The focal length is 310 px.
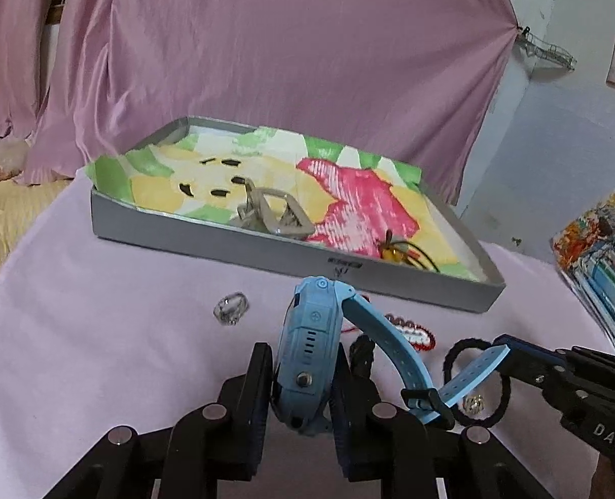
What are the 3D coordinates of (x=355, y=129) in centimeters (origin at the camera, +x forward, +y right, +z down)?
(101.4, 16.5, -41.4)

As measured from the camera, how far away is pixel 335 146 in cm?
41.1

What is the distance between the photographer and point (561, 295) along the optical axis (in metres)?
0.387

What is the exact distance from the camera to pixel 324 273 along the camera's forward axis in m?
0.215

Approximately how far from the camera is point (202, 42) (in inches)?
29.04

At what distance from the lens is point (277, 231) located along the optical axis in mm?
204

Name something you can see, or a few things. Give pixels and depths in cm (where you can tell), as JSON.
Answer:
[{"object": "small silver ring", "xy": [229, 308]}, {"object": "pink cloth-covered table", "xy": [99, 325], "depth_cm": 13.9}, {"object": "beige claw-type hair clip", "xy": [272, 214], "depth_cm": 22.0}]

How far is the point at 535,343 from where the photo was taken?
0.848 ft

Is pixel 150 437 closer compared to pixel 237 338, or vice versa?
pixel 150 437

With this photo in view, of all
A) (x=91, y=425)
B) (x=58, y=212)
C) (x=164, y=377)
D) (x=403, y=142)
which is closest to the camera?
(x=91, y=425)

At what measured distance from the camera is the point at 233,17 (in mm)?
723

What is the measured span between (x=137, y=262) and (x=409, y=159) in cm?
110.3

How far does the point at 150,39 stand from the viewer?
0.668 metres

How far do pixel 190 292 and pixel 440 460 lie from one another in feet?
0.536

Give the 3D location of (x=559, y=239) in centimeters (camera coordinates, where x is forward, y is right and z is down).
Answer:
(88.2, 94.2, -6.0)

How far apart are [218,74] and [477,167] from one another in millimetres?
1174

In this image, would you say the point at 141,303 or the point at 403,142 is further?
the point at 403,142
